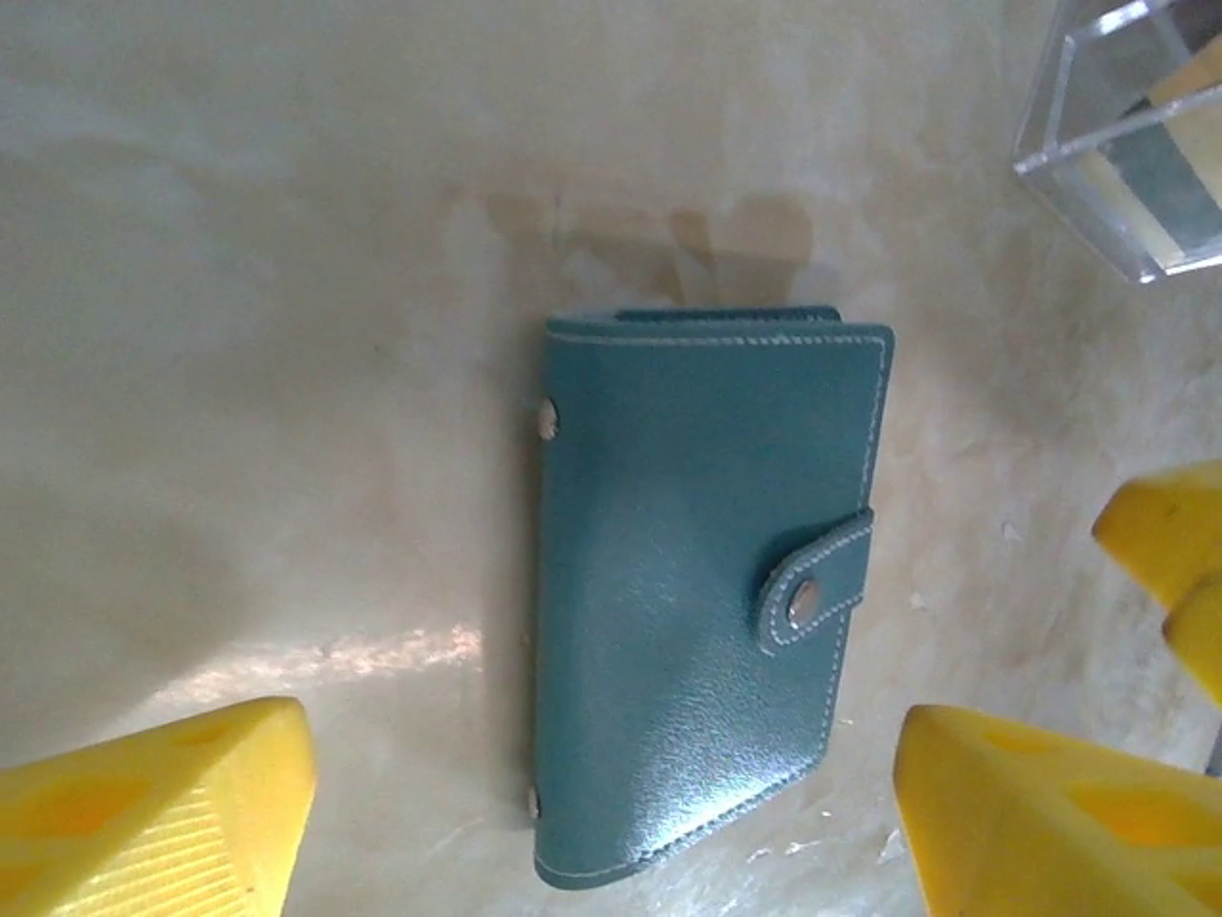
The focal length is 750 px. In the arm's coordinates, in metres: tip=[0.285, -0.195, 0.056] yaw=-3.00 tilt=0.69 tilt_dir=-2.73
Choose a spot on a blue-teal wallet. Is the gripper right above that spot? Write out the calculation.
Blue-teal wallet: pixel (697, 593)
Spot straight below the gripper: (446, 613)
Gap right in the image ~ 0.039 m
Gap up in the image ~ -0.001 m
Image right, in the arm's axes = (cos(yaw), sin(yaw)) = (cos(-3.00), sin(-3.00)) = (-0.990, -0.141)
Image up, in the arm's axes = (-sin(yaw), cos(yaw)) = (0.141, -0.990)
Move = gap right * image right + gap up * image up = 0.039 * (-0.990, -0.141) + (-0.001) * (0.141, -0.990) = (-0.039, -0.005) m
Goal = tip + move = (0.285, -0.195) + (-0.039, -0.005) = (0.246, -0.200) m
Length of the move = sqrt((-0.039)**2 + (-0.005)**2) = 0.039 m
Lined up (within 0.02 m)? 0.039 >= 0.02, so no
